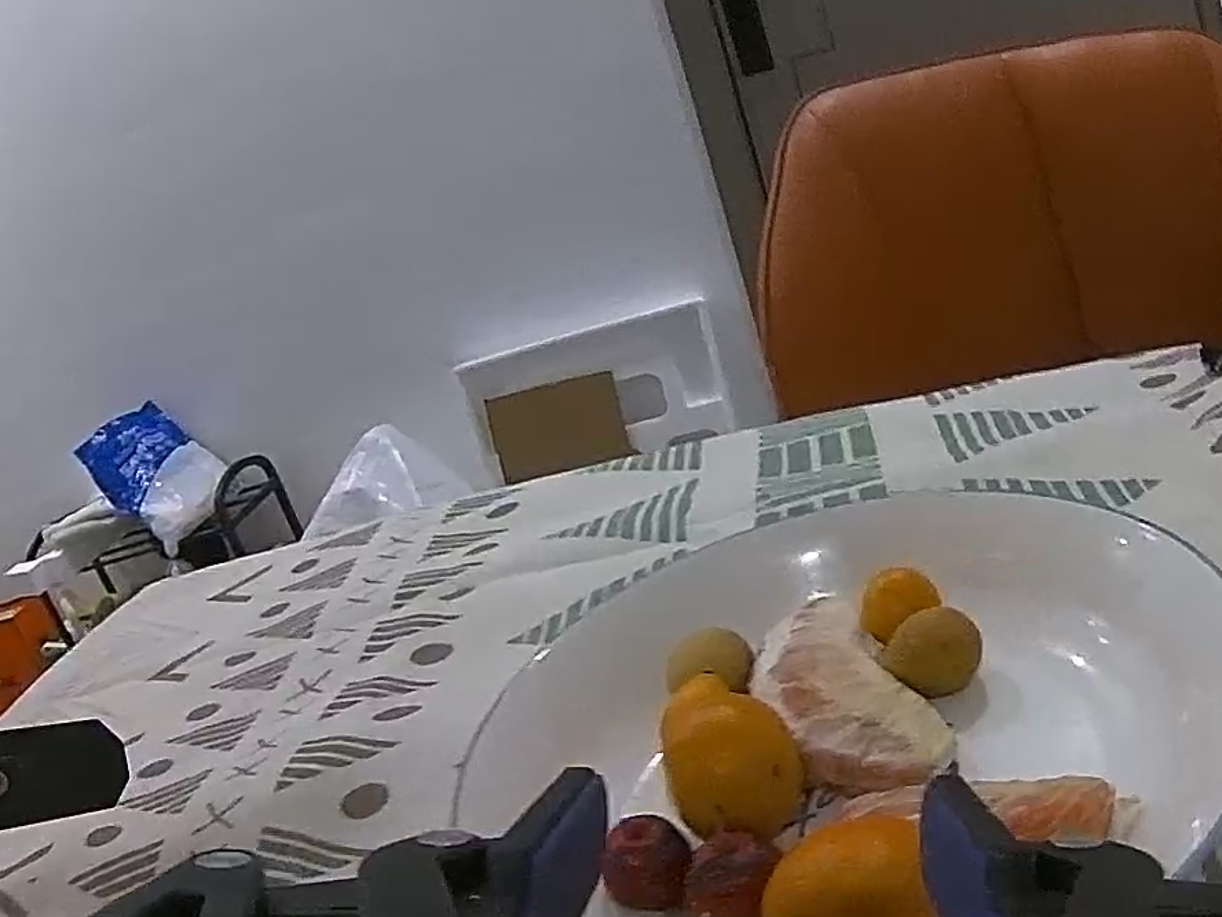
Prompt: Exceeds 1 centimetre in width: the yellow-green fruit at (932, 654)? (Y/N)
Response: Y

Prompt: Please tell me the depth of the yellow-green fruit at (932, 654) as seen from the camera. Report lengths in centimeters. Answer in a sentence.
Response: The camera depth at the yellow-green fruit at (932, 654) is 28.3 centimetres.

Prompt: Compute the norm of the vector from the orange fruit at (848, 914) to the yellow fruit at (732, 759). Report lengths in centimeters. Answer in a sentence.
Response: The distance from the orange fruit at (848, 914) to the yellow fruit at (732, 759) is 6.2 centimetres.

